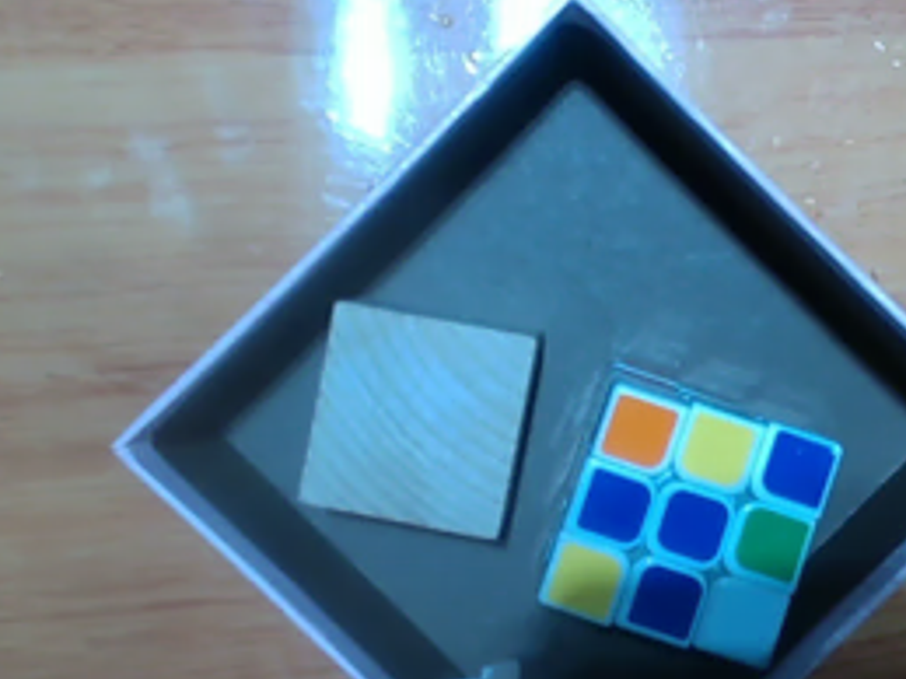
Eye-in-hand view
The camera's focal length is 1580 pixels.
Q1. Is it wrong to say that the pale beige block at pixel <425, 379> sits right of the multicoloured puzzle cube at pixel <704, 484> from the camera's point of view?
A1. yes

Q2. For someone facing the lens head-on, which arm, right or left, could reach the multicoloured puzzle cube at pixel <704, 484> without crossing their body?
A2. left

Q3. If the robot must leave behind whichever item appears nearer the bottom of the photo, which of the multicoloured puzzle cube at pixel <704, 484> or the pale beige block at pixel <425, 379> does it take?
A3. the pale beige block

Q4. Calling sorted(objects, key=lambda o: o.y) on pixel coordinates with y pointing down, which is first, the multicoloured puzzle cube at pixel <704, 484> or the pale beige block at pixel <425, 379>?
A4. the pale beige block

